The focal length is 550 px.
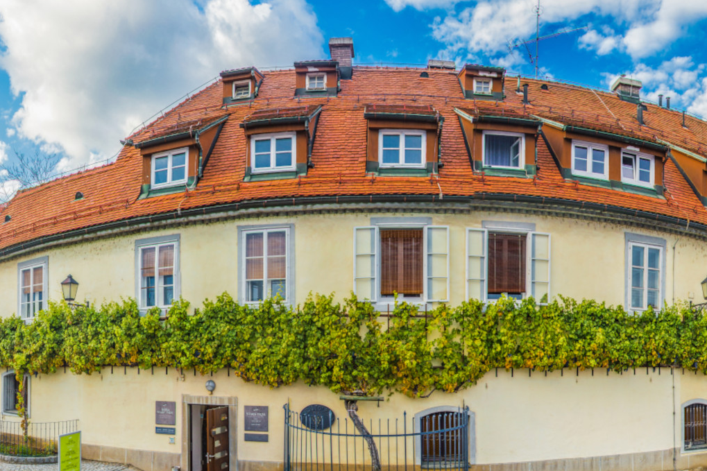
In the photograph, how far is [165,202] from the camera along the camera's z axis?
48.3 feet

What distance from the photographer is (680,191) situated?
1589 cm

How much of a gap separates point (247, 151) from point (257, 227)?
2.29 meters

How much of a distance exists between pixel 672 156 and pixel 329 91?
11.2 metres

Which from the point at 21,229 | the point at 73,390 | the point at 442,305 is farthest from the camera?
the point at 21,229

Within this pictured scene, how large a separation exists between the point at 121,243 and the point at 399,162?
791 cm

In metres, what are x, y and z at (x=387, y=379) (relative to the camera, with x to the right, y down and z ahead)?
(0.77, 3.25, 12.31)

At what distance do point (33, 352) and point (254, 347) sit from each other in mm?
7440

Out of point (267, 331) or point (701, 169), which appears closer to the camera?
point (267, 331)

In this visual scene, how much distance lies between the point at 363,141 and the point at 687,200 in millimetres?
9764

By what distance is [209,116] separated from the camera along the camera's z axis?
683 inches

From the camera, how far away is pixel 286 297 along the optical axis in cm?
1309

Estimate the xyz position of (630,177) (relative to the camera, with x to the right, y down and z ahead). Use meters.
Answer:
(7.82, -1.65, 15.09)

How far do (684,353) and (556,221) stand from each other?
4.83 m

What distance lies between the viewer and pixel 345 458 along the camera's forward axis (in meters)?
12.5

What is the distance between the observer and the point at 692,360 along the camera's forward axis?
1380 cm

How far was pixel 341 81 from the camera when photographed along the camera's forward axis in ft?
62.4

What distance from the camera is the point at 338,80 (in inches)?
736

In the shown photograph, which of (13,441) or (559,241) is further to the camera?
(13,441)

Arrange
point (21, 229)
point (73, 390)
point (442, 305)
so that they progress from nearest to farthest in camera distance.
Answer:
point (442, 305)
point (73, 390)
point (21, 229)

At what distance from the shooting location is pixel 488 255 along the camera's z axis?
13.0 metres

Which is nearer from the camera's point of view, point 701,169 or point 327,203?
point 327,203

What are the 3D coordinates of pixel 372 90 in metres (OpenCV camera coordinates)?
(0.63, -4.85, 18.26)
